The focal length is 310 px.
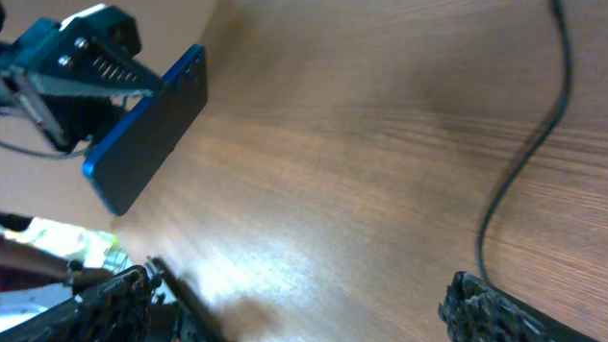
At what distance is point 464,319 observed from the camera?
0.087 meters

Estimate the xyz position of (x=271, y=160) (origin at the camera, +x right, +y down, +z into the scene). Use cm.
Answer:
(-5.1, -1.6, 49.3)

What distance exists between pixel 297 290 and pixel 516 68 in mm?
325

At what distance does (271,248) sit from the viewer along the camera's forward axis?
424mm

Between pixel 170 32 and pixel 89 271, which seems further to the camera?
pixel 170 32

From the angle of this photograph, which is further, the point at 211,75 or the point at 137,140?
the point at 211,75

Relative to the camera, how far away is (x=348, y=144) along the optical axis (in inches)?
15.67

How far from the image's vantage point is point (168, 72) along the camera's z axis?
260 millimetres

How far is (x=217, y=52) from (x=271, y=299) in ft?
2.177

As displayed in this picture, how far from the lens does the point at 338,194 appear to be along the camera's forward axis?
380mm

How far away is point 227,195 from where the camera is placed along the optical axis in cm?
54.1

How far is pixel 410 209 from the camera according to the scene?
0.313 meters

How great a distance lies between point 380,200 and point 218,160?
0.367 m

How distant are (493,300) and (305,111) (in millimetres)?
426

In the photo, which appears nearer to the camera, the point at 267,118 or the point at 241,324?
the point at 241,324

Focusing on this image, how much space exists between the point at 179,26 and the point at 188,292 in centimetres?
75.2

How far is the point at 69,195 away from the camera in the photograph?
0.822m

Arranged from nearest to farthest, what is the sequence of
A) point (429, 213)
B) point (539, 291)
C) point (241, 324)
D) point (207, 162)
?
point (539, 291) < point (429, 213) < point (241, 324) < point (207, 162)

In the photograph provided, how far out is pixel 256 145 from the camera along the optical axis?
53.6 cm

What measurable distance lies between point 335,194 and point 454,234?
0.146 m

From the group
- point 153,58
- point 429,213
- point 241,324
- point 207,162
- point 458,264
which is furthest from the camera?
point 153,58

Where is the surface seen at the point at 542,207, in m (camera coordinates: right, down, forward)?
(0.186, 0.028, 0.242)

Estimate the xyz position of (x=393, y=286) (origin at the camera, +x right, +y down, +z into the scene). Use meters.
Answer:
(0.085, 0.110, 0.296)
